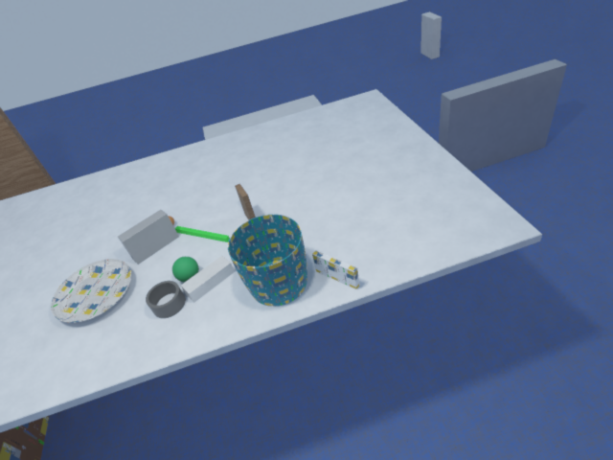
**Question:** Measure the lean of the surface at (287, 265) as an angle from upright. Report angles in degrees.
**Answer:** 1

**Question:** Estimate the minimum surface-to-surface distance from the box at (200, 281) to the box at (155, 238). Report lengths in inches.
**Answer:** 9.2

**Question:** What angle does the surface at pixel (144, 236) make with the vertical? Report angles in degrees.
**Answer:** 0

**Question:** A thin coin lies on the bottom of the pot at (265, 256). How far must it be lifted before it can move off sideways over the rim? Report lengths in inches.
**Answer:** 6.4

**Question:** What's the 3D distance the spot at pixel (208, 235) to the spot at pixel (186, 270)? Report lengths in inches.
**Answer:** 7.3

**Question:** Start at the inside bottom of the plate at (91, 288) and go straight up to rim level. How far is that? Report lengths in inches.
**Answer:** 0.9

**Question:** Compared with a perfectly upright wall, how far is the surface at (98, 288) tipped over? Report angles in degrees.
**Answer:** 90

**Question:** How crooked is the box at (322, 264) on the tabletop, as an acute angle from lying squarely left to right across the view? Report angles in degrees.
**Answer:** 37

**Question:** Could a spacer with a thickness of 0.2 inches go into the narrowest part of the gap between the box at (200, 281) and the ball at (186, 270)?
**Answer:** yes

